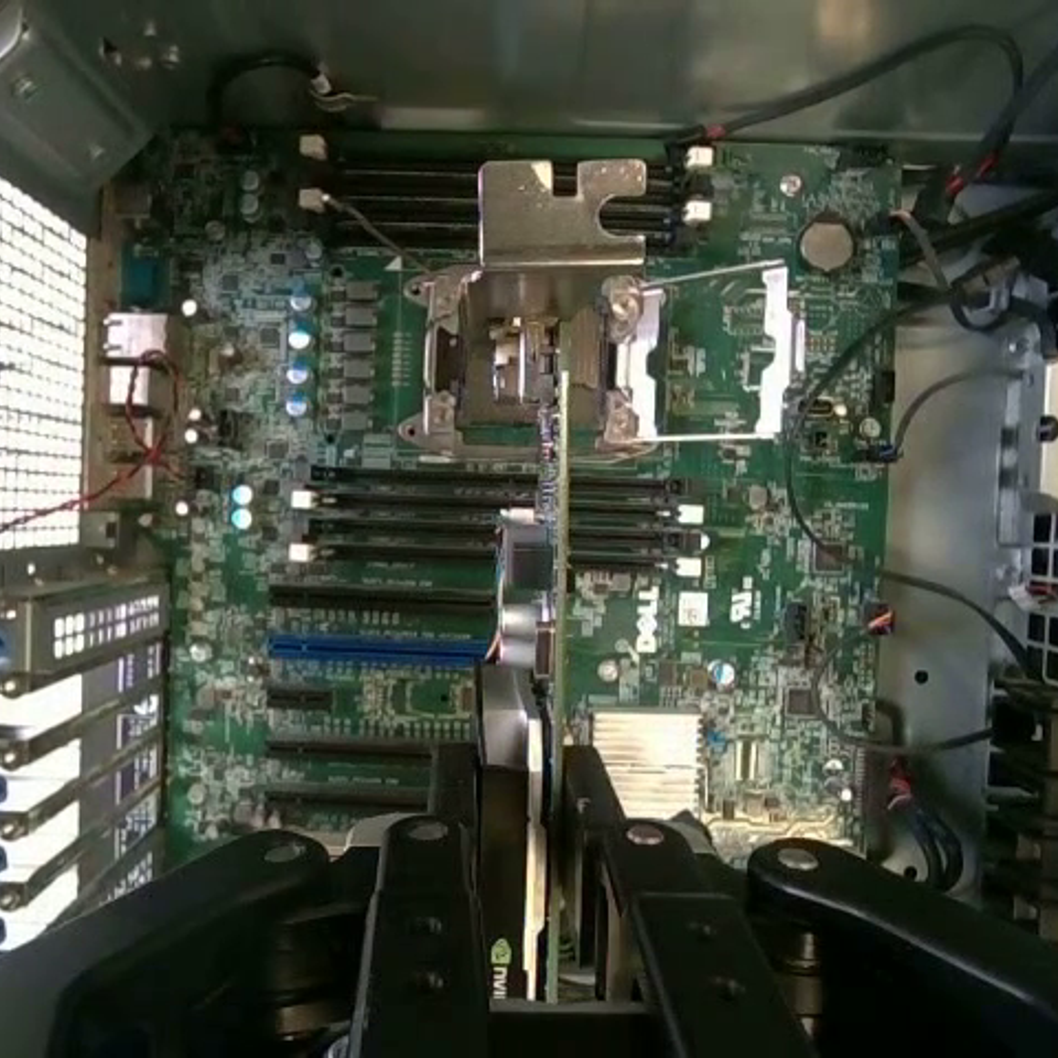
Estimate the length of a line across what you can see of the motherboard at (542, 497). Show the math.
Real size: about 28.5 cm
Edge pixels: (164, 497), (884, 497)
Apparent size = 884 - 164 = 720 px
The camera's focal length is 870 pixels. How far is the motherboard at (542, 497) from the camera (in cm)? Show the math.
Depth = focal length * real size / apparent size = 870 * 28.5 / 720 = 34.4 cm
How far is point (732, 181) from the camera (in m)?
0.336
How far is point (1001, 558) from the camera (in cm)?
34.8
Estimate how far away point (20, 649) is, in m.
0.242
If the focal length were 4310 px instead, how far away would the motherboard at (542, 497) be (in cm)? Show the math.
Depth = focal length * real size / apparent size = 4310 * 28.5 / 720 = 170.6 cm
